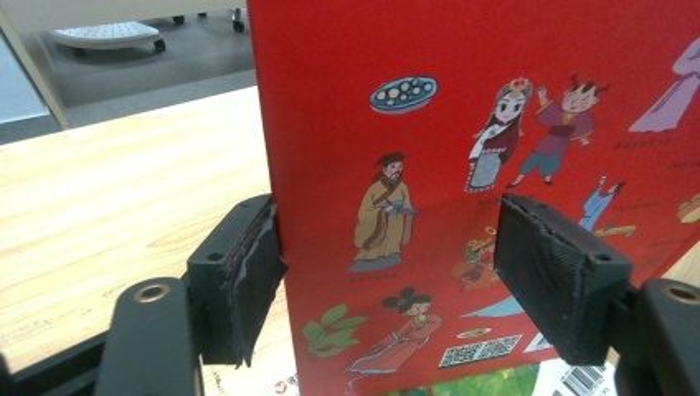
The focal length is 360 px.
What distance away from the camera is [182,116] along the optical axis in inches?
15.13

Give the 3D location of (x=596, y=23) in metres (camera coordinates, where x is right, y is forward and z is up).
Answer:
(0.052, 0.074, 0.037)

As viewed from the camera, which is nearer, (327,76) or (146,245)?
(327,76)

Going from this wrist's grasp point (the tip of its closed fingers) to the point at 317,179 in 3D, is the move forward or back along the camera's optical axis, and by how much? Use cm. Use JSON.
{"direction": "back", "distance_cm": 2.9}

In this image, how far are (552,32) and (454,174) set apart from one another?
3.7cm

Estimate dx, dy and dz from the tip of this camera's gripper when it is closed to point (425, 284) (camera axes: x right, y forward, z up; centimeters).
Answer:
(1.8, 2.0, -2.5)

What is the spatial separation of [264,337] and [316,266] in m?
0.148

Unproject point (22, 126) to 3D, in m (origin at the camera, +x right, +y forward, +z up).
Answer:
(-1.090, 1.181, 0.239)

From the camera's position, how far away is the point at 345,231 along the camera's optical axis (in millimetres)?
96

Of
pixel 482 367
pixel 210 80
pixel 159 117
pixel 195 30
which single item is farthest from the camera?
pixel 195 30

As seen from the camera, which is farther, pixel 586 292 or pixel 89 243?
pixel 89 243

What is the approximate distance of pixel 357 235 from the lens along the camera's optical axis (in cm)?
9.8

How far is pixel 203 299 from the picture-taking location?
68 mm

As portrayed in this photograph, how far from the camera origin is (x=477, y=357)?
0.195m

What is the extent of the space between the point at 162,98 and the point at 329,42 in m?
1.632

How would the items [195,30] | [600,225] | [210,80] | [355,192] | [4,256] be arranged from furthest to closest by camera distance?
[195,30]
[210,80]
[4,256]
[600,225]
[355,192]

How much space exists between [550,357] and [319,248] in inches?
7.63

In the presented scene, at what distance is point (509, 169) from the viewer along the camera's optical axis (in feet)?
0.308

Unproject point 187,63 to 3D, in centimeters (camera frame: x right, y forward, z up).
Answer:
(-76.7, 167.4, 63.4)

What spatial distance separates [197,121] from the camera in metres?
0.380

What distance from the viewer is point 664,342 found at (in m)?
0.053

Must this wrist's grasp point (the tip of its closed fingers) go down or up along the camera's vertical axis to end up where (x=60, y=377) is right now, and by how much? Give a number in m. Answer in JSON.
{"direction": "down", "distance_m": 0.021}

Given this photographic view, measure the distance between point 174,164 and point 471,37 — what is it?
1.053ft

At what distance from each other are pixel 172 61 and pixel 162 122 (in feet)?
5.083

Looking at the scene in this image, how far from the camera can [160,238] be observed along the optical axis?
0.893 ft

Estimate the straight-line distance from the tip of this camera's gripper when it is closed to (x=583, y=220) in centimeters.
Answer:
7.3
